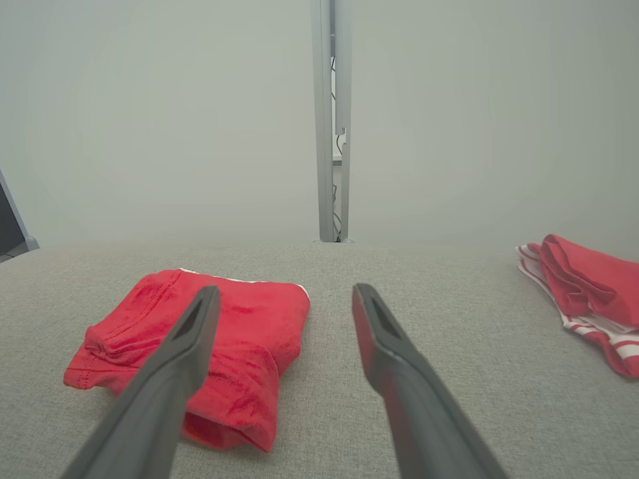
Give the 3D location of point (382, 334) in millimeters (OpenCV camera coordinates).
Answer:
(17, 25, 88)

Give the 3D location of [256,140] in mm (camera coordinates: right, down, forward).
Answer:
(-147, -228, 765)

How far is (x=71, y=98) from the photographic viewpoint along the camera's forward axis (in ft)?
2.49

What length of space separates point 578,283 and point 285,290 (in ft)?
0.86

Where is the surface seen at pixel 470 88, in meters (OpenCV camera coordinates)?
(0.287, -0.290, 0.685)

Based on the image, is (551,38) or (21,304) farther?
(551,38)

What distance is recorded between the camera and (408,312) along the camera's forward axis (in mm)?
319

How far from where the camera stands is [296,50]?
27.53 inches

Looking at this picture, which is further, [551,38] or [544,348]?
[551,38]

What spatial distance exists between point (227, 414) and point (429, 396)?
13.9 centimetres

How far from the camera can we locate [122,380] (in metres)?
0.19

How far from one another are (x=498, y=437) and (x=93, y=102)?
977mm

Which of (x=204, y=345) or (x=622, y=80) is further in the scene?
(x=622, y=80)

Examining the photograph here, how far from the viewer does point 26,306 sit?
35.3cm

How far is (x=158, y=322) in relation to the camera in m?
0.22

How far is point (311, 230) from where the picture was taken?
2.716 ft

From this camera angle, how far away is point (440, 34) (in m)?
0.66

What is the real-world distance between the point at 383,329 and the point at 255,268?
1.154 feet

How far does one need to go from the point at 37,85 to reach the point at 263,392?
3.255 feet

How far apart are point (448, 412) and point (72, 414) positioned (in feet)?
0.90

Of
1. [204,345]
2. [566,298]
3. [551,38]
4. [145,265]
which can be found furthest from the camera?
[551,38]

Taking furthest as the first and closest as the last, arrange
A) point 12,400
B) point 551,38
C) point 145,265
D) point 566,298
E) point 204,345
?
point 551,38
point 145,265
point 566,298
point 12,400
point 204,345

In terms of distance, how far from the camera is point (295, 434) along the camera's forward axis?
0.664 feet
